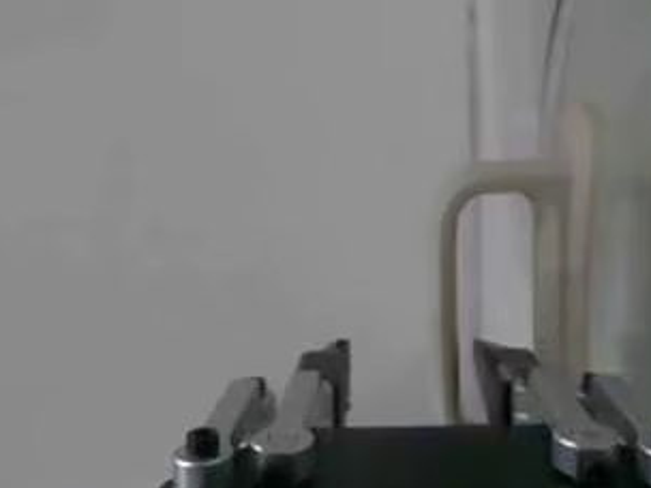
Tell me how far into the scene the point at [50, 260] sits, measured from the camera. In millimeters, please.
635
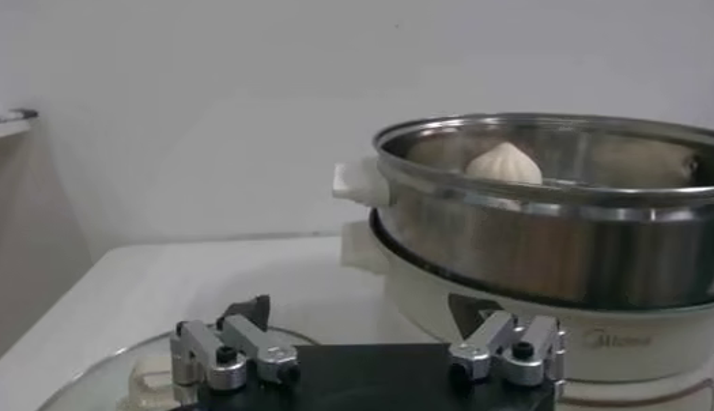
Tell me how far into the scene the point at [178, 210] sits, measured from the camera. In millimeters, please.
710
